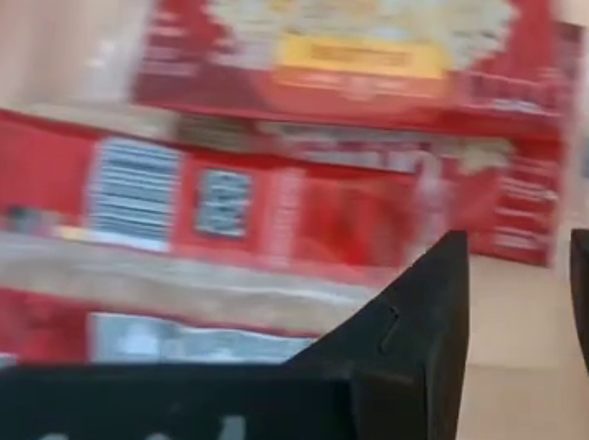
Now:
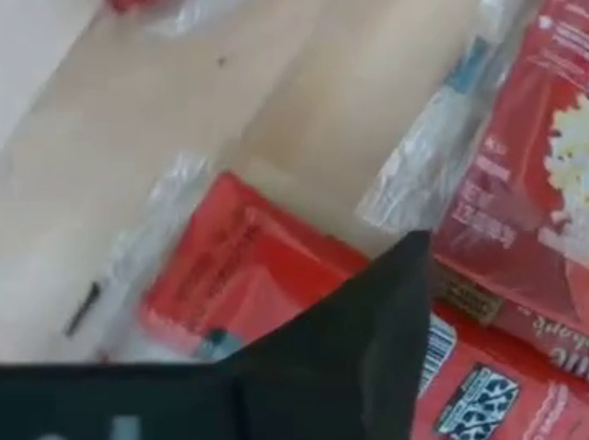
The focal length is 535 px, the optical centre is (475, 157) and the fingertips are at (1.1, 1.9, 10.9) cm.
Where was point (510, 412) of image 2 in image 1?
[252, 199]
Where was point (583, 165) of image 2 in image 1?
[244, 1]
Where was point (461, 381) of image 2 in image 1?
[197, 186]
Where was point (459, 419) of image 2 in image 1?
[209, 216]
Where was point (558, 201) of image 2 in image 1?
[228, 33]
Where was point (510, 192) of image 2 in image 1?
[184, 41]
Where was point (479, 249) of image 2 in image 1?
[169, 86]
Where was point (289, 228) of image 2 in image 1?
[39, 125]
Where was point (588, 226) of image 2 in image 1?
[260, 41]
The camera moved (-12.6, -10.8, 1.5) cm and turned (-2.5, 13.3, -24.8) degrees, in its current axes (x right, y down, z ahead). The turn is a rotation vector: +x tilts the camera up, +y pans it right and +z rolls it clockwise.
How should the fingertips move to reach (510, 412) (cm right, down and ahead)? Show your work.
Match in image 1: (252, 199)
Lens distortion: small
With the camera's turn undone = (252, 199) rotated by (2.5, -13.3, 24.8) degrees = (100, 40)
Parallax in x = 100 − 510 = -410 px
Pixels from centre = 100 − 475 = -375 px
Depth = (focal length × move right − pixels from centre × move ahead) / parallax = (535 × (-12.6) − (-375) × 1.5) / (-410) = (-6741 − (-562.5)) / (-410) = -6178.5 / (-410) = 15.1 cm
Right of the camera = (x − centre x) × depth / focal length = (510 − 475) × 15.1 / 535 = 1.0 cm
Down from the camera = (y − centre y) × depth / focal length = (412 − 157) × 15.1 / 535 = 7.2 cm
Offset = (right, down, depth) − fingertips = (1.0, 7.2, 15.1) − (1.1, 1.9, 10.9) = (-0.1, 5.3, 4.2) cm
Is that point where the fingertips would close? no
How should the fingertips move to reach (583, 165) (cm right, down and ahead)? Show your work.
Match in image 1: (244, 1)
Lens distortion: small
With the camera's turn undone = (244, 1) rotated by (2.5, -13.3, 24.8) degrees = (186, -169)
Parallax in x = 186 − 583 = -397 px
Pixels from centre = 186 − 475 = -289 px
Depth = (focal length × move right − pixels from centre × move ahead) / parallax = (535 × (-12.6) − (-289) × 1.5) / (-397) = (-6741 − (-433.5)) / (-397) = -6307.5 / (-397) = 15.9 cm
Right of the camera = (x − centre x) × depth / focal length = (583 − 475) × 15.9 / 535 = 3.2 cm
Down from the camera = (y − centre y) × depth / focal length = (165 − 157) × 15.9 / 535 = 0.2 cm
Offset = (right, down, depth) − fingertips = (3.2, 0.2, 15.9) − (1.1, 1.9, 10.9) = (2.1, -1.7, 5.0) cm
Is that point where the fingertips would close? no
